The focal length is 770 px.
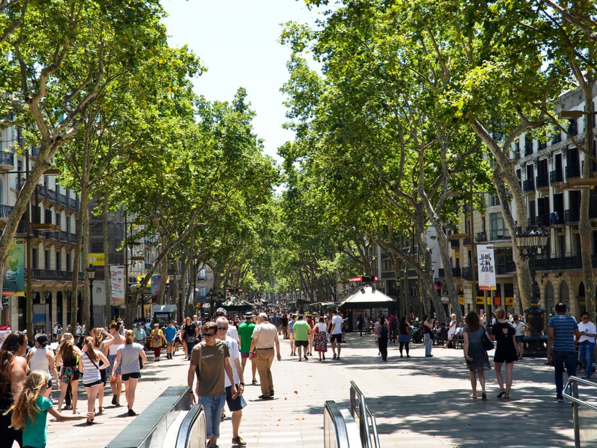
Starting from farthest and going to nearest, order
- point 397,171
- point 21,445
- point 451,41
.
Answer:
1. point 397,171
2. point 451,41
3. point 21,445

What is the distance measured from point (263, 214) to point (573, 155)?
21.1 meters

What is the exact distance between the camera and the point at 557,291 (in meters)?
48.2

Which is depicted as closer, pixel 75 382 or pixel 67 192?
pixel 75 382

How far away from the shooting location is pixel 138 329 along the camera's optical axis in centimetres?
2889

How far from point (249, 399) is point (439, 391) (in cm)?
384

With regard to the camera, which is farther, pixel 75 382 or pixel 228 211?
pixel 228 211

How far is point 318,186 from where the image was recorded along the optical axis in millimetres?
37458

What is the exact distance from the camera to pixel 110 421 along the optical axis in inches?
518

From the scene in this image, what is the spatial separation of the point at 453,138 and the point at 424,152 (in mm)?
3901

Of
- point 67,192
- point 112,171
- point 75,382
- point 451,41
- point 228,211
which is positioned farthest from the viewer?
point 67,192

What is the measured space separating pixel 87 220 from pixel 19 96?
31.7 ft

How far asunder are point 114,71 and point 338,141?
1072cm

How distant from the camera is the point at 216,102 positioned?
41.1m

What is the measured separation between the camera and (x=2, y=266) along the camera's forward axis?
18.8m

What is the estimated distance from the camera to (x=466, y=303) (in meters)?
64.4

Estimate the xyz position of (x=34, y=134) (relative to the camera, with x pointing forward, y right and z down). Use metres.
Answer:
(27.05, -9.28, -3.14)

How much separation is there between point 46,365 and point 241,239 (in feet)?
157

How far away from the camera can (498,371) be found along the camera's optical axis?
551 inches

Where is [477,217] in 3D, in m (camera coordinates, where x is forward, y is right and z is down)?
(61.33, 14.40, -0.54)

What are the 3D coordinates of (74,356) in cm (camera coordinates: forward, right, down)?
(1442, -419, 248)

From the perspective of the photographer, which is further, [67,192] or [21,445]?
[67,192]

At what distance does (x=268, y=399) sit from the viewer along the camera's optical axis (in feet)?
50.0
